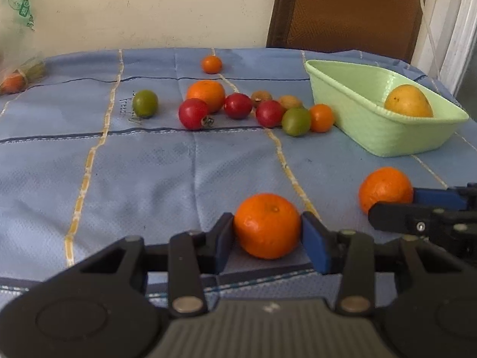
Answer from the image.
2 inches: is the red tomato-like fruit seen at 269,112 wider than that? (yes/no)

no

Of the green fruit seen at 297,119 and the small orange seen at 267,222, which one is farther from the camera? Use a full sentence.

Of the two, the small orange seen at 267,222 and the green fruit seen at 297,119, the farther is the green fruit.

What's the camera depth reading for the red tomato-like fruit seen at 269,112, in inches? Use a full sentence.

The depth at the red tomato-like fruit seen at 269,112 is 10.9 inches.

